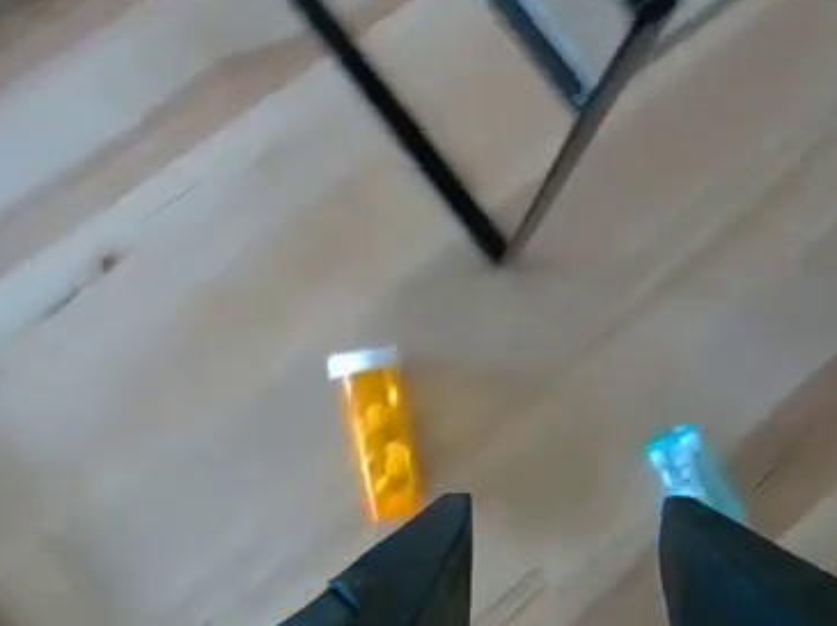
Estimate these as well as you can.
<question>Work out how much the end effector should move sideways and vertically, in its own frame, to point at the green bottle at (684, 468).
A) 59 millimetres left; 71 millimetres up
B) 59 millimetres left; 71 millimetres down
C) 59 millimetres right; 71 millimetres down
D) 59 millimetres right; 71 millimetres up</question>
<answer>C</answer>
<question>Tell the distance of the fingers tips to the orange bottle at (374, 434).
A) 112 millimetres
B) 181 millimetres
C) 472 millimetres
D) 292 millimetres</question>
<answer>B</answer>
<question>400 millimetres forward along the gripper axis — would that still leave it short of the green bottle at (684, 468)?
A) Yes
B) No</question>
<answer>B</answer>
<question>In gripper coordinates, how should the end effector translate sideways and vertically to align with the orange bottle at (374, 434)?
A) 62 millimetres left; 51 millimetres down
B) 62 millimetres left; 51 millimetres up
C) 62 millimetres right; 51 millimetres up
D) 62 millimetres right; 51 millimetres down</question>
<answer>A</answer>
